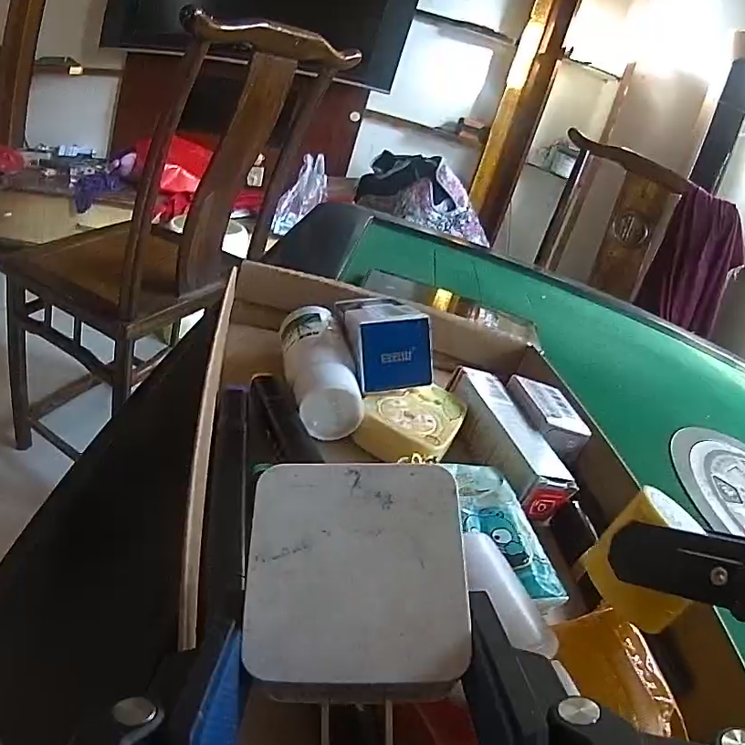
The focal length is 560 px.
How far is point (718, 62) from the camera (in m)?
1.349
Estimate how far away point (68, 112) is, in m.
1.979
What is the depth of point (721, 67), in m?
1.340
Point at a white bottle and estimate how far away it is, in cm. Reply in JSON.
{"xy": [313, 347], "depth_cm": 25.7}
